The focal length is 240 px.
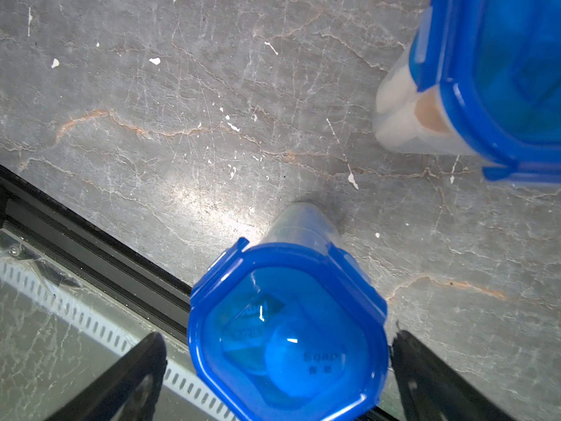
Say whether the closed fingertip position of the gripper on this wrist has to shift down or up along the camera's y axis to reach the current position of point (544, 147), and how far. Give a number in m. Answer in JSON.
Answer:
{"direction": "up", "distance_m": 0.068}

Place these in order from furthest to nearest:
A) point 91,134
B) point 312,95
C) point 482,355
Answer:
point 91,134 > point 482,355 > point 312,95

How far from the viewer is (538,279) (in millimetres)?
213

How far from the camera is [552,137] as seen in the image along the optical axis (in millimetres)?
72

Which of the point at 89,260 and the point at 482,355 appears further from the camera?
the point at 89,260

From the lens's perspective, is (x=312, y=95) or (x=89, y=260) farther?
(x=89, y=260)

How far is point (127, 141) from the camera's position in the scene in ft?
0.824

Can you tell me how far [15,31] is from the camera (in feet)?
0.810

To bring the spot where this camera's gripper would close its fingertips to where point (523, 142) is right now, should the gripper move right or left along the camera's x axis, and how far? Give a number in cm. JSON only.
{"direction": "right", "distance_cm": 7.4}

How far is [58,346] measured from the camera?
0.321m

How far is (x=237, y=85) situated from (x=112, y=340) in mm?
330

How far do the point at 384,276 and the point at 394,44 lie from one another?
195 mm

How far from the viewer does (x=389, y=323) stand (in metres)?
0.243

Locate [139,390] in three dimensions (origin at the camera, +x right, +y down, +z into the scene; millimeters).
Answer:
(-48, 56, 79)

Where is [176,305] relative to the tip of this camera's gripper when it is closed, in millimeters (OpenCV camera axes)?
(-124, 54, 184)

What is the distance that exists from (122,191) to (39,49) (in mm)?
160

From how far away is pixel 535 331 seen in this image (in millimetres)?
222

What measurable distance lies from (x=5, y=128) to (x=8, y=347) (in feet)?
0.948

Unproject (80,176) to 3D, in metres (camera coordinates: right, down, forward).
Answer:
(-0.229, -0.036, 0.268)

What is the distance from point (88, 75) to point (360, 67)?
27.4cm

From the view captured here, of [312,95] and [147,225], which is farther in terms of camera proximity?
[147,225]

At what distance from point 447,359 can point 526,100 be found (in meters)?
0.257

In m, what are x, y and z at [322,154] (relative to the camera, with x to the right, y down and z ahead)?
(0.039, -0.050, 0.222)

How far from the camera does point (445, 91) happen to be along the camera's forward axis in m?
0.075

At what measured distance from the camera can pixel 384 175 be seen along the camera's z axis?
0.714ft

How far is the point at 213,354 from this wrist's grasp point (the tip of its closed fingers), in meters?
0.027

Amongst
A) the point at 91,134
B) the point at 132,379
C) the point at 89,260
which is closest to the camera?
the point at 132,379
